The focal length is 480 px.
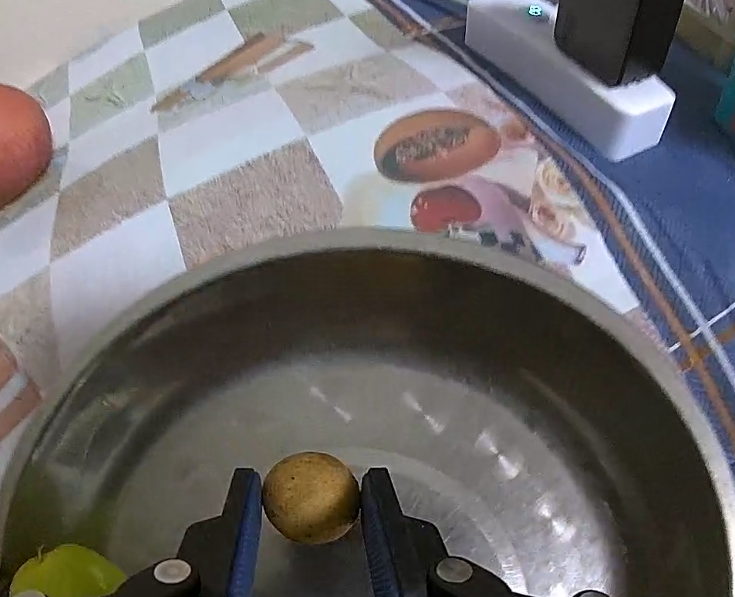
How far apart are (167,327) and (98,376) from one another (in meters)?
0.029

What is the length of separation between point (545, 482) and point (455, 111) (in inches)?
6.04

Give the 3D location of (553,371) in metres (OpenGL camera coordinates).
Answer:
(0.057, -0.020, -0.135)

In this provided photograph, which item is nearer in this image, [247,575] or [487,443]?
[247,575]

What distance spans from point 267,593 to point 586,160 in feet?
0.700

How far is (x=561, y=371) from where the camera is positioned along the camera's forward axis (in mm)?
133

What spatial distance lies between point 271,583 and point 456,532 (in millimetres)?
60

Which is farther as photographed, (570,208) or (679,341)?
(570,208)

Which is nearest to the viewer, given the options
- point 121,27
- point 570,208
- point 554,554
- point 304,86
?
point 554,554

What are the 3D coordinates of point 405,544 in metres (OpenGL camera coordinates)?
(0.009, -0.049, -0.087)

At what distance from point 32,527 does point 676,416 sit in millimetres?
204

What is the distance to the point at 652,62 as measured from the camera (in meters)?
0.167

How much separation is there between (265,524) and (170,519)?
0.035 metres

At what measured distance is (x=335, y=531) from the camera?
4.52 inches

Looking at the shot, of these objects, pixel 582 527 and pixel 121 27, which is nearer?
pixel 582 527

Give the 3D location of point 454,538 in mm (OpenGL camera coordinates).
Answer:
(28, -71, -129)

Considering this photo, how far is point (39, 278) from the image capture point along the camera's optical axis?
18.9 centimetres

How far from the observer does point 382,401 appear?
150 millimetres

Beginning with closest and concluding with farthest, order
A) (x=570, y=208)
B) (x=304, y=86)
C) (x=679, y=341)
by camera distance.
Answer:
(x=679, y=341), (x=570, y=208), (x=304, y=86)

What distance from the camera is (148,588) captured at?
63mm

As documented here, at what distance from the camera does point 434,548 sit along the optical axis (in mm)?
87

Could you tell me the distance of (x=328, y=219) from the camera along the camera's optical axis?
0.180 metres

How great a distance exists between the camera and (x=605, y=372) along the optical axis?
12.4 cm
